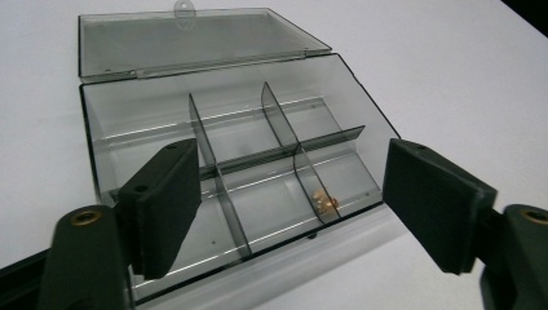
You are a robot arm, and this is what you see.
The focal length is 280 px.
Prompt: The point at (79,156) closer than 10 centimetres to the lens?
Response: nope

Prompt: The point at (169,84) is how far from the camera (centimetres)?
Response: Maybe 20.4 centimetres.

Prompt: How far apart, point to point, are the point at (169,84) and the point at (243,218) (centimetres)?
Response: I'd say 11.1 centimetres.

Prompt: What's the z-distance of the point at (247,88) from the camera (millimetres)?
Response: Maybe 243 millimetres.

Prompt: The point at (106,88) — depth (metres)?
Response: Looks like 0.175 metres.

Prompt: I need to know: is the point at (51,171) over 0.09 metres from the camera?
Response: yep

